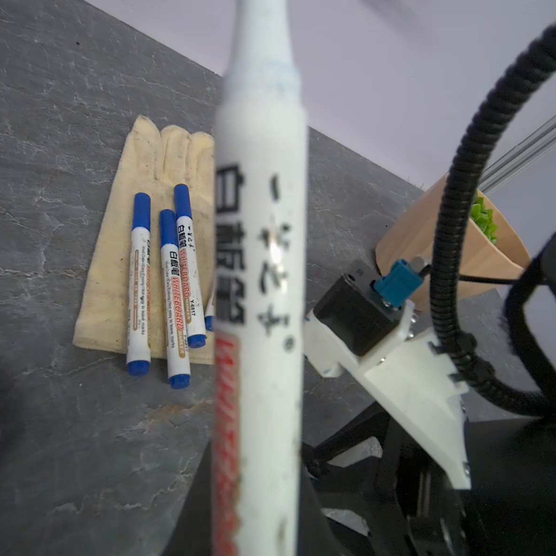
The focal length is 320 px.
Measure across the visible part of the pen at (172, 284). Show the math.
Actual size ≈ 13.6 cm
Endpoints: (167, 209), (180, 388)
Apparent size = √((180 − 167)² + (388 − 209)²) = 179 px
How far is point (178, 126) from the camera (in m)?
0.364
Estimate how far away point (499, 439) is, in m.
0.136
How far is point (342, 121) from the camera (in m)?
0.586
